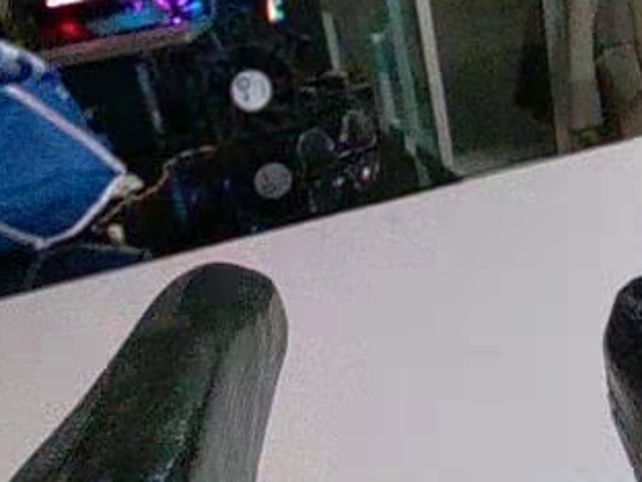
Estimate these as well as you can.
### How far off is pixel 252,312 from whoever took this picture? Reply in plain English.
Looks like 9.2 cm.

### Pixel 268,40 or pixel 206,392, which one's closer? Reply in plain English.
It's pixel 206,392.

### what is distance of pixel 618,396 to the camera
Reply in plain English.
10.3 cm, roughly.

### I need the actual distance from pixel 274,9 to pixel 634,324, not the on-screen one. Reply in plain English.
Straight line: 115.9 cm.

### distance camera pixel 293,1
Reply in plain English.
117.7 cm, roughly.

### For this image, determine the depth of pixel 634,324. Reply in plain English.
About 9.4 cm.

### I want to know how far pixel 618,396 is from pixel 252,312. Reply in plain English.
approx 4.8 cm

